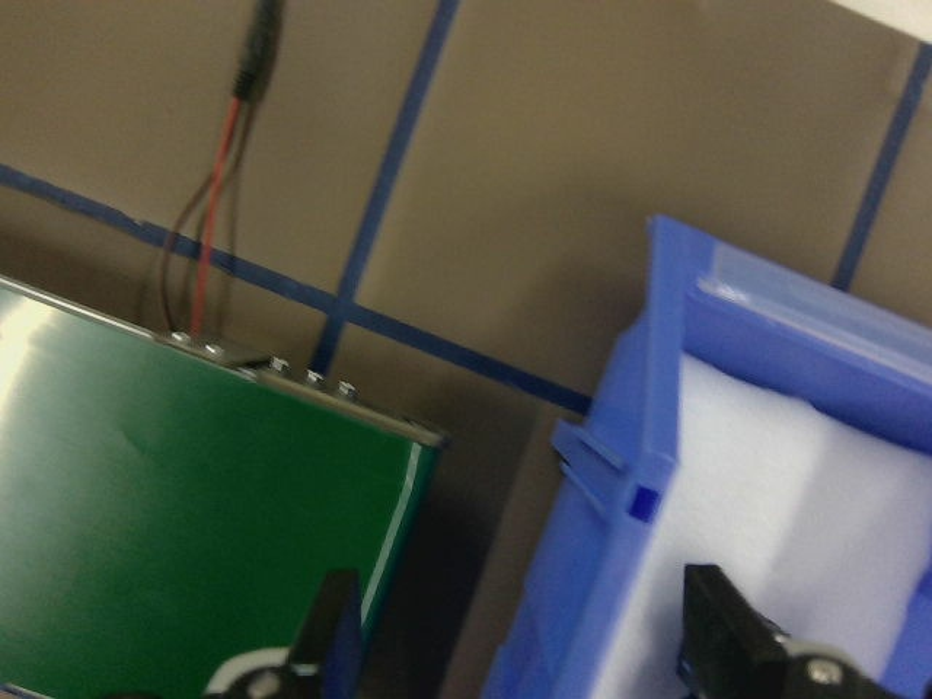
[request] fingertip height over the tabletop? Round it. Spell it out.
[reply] Nineteen centimetres.
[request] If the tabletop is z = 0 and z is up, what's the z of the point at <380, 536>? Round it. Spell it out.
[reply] Seven centimetres.
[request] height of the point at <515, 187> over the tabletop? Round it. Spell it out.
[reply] Zero centimetres.
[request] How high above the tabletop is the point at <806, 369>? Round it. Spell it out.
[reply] Five centimetres.
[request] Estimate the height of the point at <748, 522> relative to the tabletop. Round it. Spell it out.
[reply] Three centimetres.
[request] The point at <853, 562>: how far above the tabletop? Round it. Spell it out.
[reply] Three centimetres.
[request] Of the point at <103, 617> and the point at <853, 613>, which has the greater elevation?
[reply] The point at <103, 617>.
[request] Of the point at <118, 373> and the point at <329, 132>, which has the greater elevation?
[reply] The point at <118, 373>.
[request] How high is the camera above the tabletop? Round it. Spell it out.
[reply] Thirty-five centimetres.
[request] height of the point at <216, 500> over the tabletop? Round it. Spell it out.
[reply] Seven centimetres.
